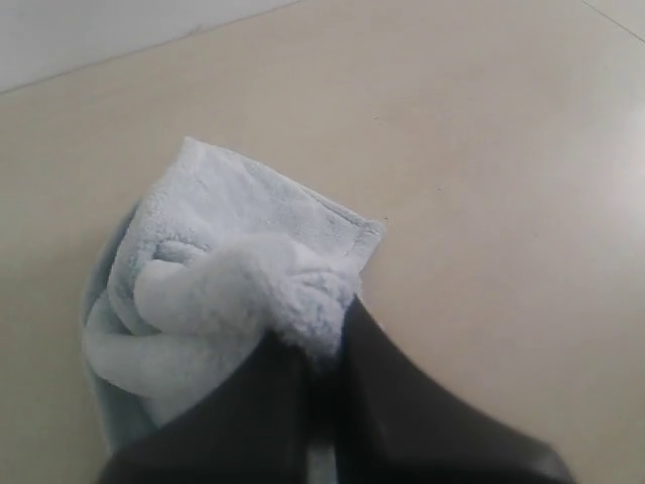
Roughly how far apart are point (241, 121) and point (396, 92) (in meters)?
0.20

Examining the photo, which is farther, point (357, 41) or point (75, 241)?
point (357, 41)

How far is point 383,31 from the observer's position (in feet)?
2.26

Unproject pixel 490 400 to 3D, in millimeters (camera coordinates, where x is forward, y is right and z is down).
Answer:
(400, 135, 144)

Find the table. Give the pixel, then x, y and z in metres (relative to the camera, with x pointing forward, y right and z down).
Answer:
[484,151], at (0.564, 0.184, -0.077)

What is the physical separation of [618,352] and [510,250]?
12.4 cm

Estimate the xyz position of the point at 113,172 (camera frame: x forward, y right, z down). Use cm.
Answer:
(50.2, -20.9, -4.7)

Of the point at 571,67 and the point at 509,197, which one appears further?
the point at 571,67

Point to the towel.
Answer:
(233, 273)

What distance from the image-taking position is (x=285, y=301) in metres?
0.10

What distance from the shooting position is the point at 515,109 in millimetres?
614

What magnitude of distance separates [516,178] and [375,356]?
50.6cm

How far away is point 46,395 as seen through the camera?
370 mm

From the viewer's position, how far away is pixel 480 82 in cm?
64.2

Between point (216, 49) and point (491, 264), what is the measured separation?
1.389 ft

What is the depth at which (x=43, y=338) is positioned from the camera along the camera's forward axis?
39.4 cm

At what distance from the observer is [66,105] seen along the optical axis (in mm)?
553

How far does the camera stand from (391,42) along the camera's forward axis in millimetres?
675

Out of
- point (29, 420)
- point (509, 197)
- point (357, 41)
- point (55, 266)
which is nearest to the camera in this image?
point (29, 420)
